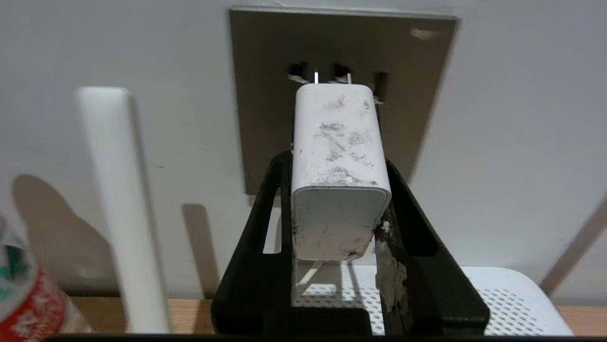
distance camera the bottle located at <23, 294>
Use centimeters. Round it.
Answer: Roughly 12 cm.
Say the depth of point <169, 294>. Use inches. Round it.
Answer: Point <169, 294> sits about 9 in away.
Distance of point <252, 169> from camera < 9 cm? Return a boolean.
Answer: False
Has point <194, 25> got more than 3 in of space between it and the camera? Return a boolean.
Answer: True
